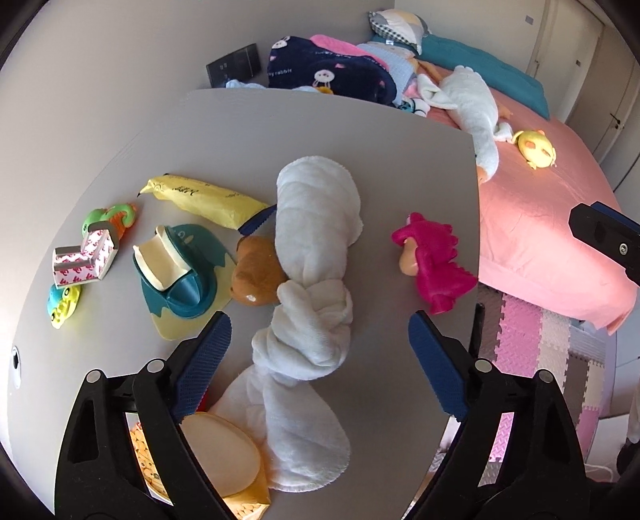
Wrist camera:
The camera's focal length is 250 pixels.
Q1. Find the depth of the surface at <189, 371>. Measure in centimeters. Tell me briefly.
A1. The depth of the surface at <189, 371> is 7.0 centimeters.

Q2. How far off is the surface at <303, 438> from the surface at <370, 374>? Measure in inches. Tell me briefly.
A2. The estimated distance from the surface at <303, 438> to the surface at <370, 374> is 2.4 inches.

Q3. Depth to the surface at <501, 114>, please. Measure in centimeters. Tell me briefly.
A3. The surface at <501, 114> lies at roughly 82.8 centimeters from the camera.

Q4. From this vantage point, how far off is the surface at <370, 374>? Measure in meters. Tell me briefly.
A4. Relative to the camera, the surface at <370, 374> sits at a depth of 0.139 meters.

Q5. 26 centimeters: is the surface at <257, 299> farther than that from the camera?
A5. no

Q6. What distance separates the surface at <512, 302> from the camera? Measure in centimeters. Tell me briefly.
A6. Measured from the camera, the surface at <512, 302> is 89.0 centimeters away.

